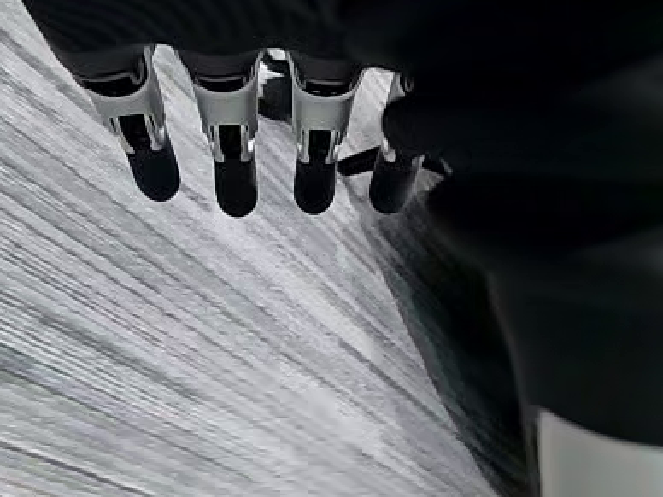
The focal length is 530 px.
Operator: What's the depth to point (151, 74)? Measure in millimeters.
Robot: 134 mm.
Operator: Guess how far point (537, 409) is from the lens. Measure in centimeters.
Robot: It's roughly 7 cm from the lens.
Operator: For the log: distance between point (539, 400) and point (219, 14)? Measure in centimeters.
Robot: Straight line: 7 cm.
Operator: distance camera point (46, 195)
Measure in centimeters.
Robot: Around 34 cm.
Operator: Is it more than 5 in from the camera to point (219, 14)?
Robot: no
